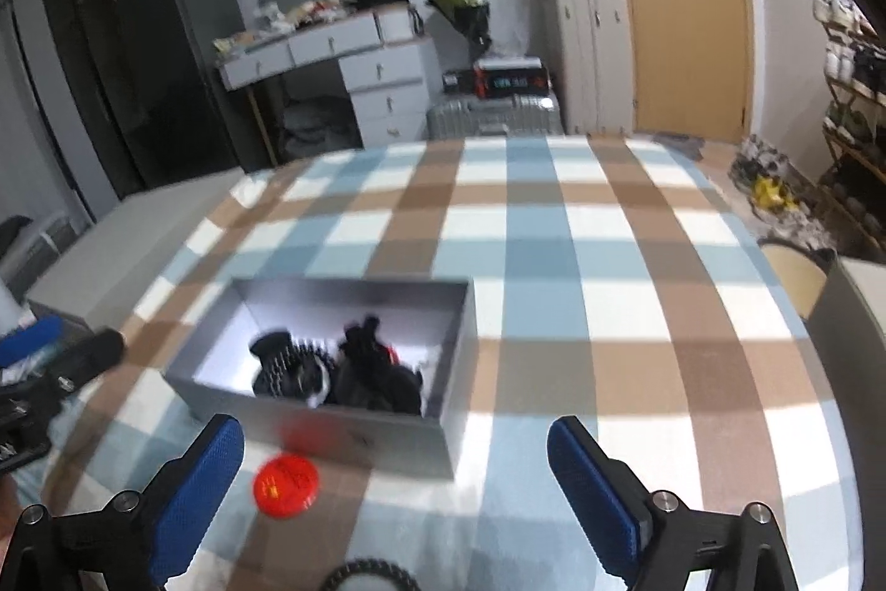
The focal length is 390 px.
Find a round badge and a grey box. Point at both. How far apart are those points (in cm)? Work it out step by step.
Round badge: at (287, 482), depth ≈ 20.3 cm
Grey box: at (211, 372), depth ≈ 25.2 cm
Offset across the image ≈ 8.9 cm
Depth offset = 25.2 - 20.3 = 4.9 cm
Straight-line distance = sqrt(offset across the image^2 + depth offset^2) = sqrt(8.9^2 + 4.9^2) = 10.2 cm
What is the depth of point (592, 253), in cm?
30.3
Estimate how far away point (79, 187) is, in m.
2.139
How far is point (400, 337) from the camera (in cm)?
26.4
